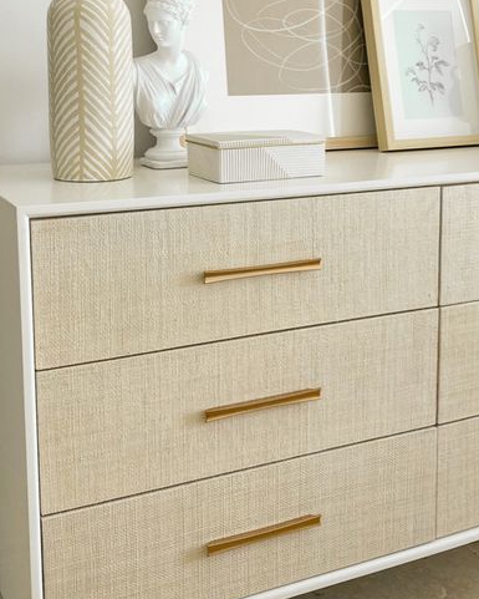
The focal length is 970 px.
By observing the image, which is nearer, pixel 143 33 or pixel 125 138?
pixel 125 138

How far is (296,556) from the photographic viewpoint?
155cm

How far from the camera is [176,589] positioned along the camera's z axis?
1467mm

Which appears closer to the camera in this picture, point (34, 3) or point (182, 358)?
point (182, 358)

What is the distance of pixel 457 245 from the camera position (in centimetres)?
155

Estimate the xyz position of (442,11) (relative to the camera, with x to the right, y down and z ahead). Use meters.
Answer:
(0.42, -0.59, 1.92)

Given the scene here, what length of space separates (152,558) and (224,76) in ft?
2.79

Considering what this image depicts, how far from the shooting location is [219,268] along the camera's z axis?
137 centimetres

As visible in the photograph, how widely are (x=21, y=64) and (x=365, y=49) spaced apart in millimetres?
673

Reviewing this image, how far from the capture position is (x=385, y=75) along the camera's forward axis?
185 cm

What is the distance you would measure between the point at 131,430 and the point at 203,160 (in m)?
0.41

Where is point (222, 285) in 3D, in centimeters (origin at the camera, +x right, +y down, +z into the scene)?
(-2, -2, 138)

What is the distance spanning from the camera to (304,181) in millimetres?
1441

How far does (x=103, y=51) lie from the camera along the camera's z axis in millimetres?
1437

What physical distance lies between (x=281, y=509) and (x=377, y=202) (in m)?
0.49

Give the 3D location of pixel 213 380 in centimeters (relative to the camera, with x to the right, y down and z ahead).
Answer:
(-4, 11, 141)

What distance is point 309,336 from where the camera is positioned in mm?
1468

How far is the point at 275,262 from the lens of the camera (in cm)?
141

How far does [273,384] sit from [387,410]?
220mm

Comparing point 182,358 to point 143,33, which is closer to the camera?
point 182,358

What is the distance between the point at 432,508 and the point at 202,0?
38.6 inches
